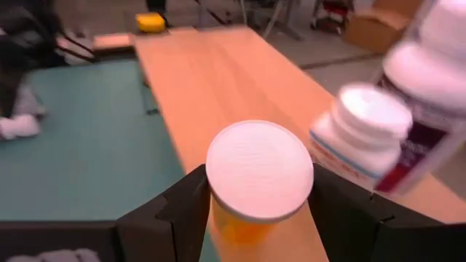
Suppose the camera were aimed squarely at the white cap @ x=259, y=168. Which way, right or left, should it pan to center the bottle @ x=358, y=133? right
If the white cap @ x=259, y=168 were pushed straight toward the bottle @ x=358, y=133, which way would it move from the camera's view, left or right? right
